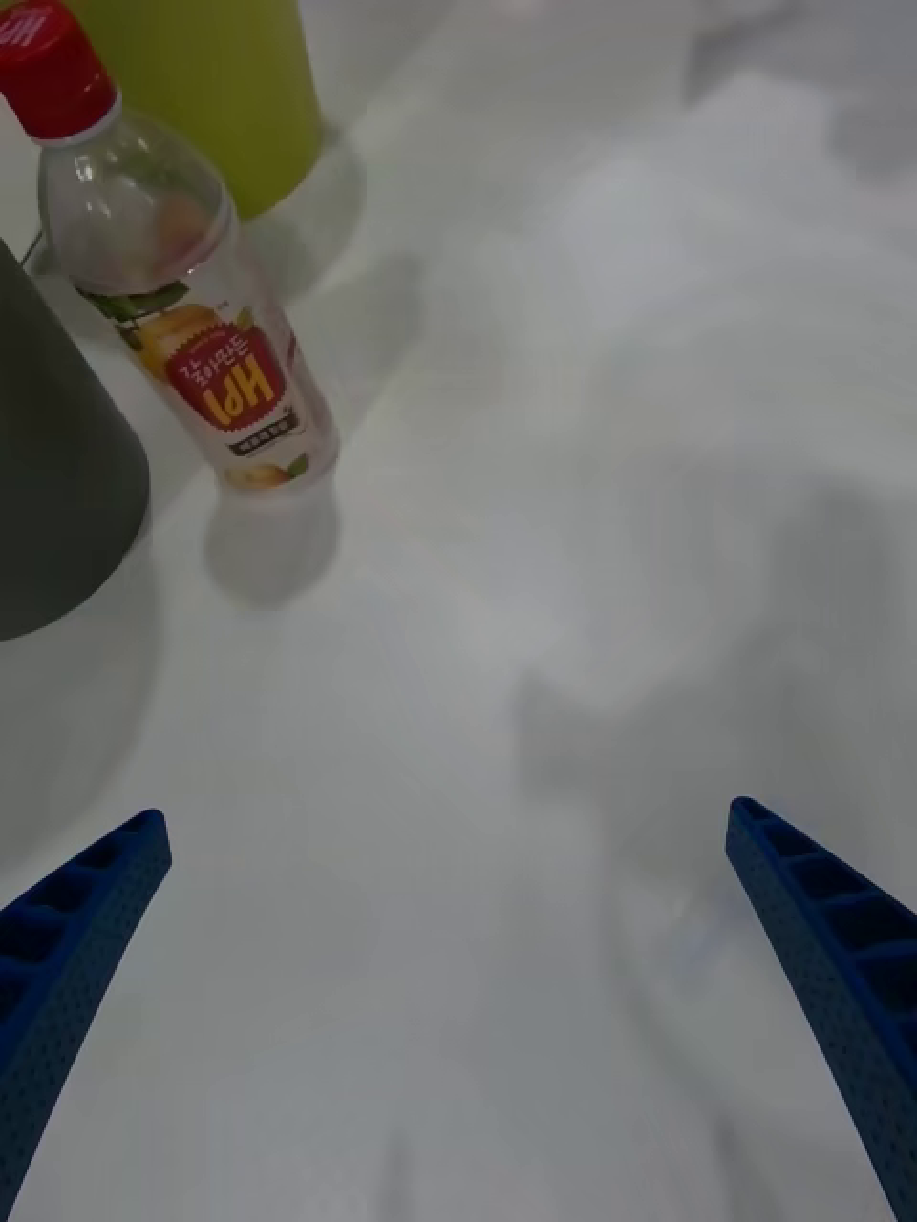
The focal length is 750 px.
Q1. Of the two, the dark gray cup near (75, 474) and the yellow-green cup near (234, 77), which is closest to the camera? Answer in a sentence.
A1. The dark gray cup is the nearer one.

